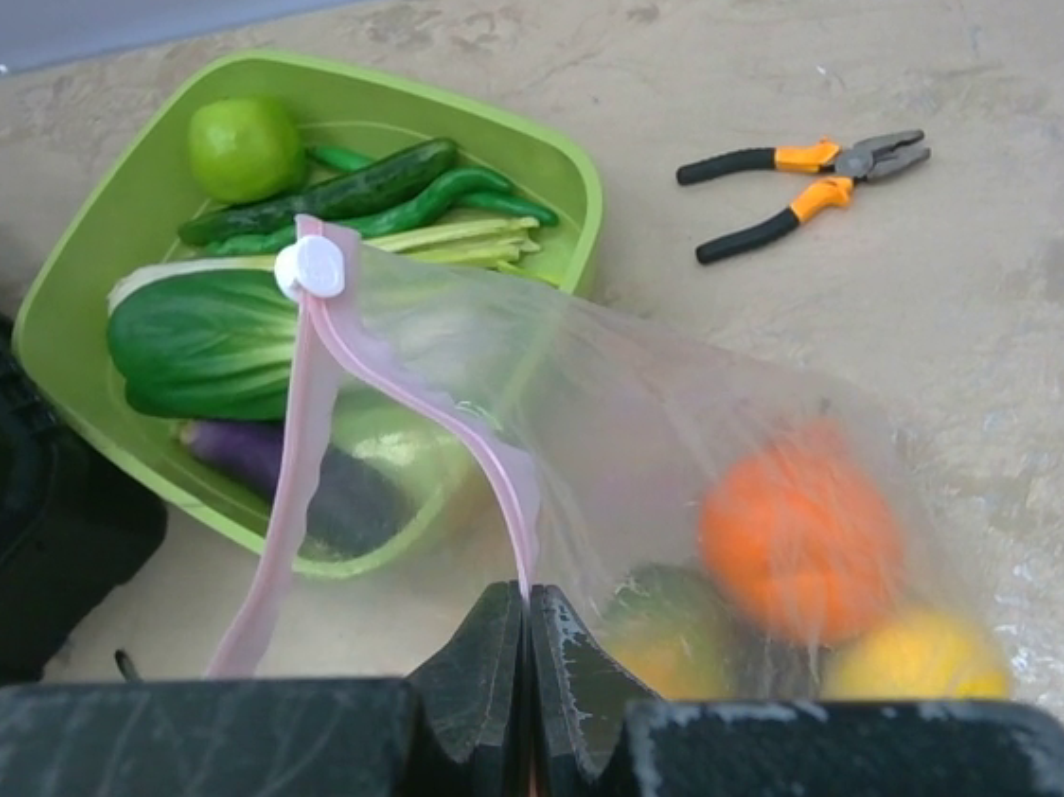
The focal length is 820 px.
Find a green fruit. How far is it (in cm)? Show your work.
Location: (248, 152)
Endpoints: (189, 162), (299, 135)
Apparent size = √((299 − 189)² + (162 − 135)²) = 113 px
Physical size ≈ 7.8 cm
Distance = focal length × physical size ÷ apparent size = 820 × 7.8 ÷ 113 = 56.6 cm
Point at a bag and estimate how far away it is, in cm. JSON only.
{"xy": [756, 548], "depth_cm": 32.5}
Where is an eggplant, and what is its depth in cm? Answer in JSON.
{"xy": [354, 534], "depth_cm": 40.9}
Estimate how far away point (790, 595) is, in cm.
32.5
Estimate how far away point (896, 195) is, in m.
0.470
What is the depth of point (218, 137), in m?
0.551
